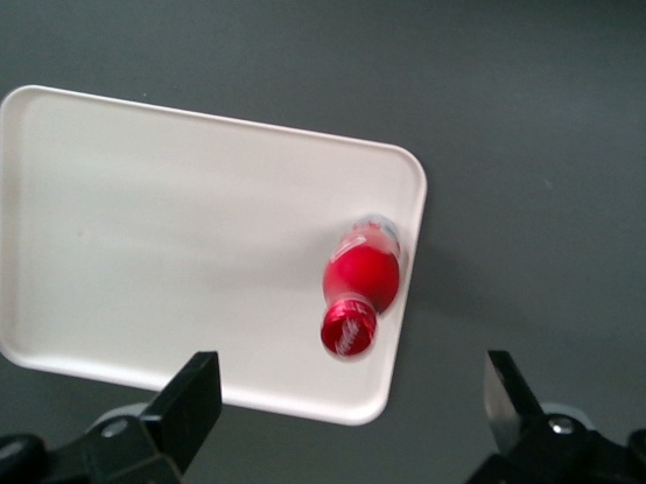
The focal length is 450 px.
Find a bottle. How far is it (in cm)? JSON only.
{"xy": [362, 273], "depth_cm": 27.6}
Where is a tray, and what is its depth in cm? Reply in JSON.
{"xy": [167, 233], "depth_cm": 41.0}
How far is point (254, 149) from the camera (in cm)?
39.4
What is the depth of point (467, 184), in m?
0.397
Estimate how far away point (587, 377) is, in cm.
42.6
